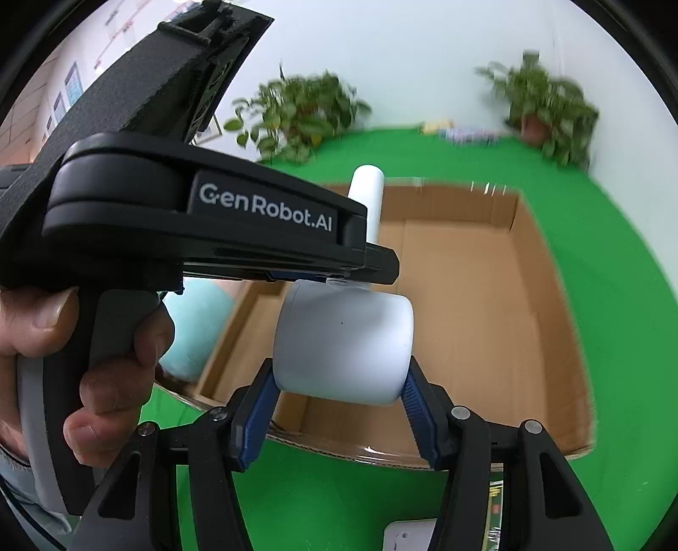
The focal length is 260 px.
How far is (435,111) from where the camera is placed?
2.579 ft

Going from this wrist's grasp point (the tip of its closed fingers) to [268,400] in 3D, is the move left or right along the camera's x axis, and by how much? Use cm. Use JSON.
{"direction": "left", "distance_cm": 3.1}

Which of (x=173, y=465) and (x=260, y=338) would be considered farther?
(x=260, y=338)

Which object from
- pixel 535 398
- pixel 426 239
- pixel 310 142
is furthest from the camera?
pixel 310 142

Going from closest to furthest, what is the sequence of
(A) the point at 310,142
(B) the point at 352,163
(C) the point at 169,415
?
(C) the point at 169,415 → (B) the point at 352,163 → (A) the point at 310,142

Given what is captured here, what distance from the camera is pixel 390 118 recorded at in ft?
2.86

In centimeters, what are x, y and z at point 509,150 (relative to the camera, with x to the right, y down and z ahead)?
(54.2, -45.7, 60.4)

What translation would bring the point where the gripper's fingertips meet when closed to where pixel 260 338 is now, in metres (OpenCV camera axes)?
(-0.091, 0.014, 0.155)

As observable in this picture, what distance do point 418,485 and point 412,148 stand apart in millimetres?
799

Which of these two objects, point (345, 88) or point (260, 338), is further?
point (345, 88)

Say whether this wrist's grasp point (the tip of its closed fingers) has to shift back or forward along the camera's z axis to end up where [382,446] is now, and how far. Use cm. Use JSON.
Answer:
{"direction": "forward", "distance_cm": 6.6}

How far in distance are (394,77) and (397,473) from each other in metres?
1.14

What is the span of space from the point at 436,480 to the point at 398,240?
304 millimetres

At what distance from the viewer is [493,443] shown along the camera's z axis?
0.214 feet

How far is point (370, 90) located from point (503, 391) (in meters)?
1.08

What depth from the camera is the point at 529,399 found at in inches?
7.14

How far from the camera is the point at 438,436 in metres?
0.07

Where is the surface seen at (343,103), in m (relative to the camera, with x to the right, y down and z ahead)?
(0.015, -0.725, 0.797)

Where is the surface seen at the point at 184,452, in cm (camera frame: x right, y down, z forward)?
(-5.0, 5.1, 6.2)

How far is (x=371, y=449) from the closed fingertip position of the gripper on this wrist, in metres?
0.12

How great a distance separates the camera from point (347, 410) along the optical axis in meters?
0.23

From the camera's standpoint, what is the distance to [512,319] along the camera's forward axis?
242 mm

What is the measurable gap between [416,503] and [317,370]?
16.7 cm

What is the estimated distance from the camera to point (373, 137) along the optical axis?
2.708 feet

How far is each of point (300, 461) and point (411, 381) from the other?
0.17 meters

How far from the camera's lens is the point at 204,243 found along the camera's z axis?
0.155ft
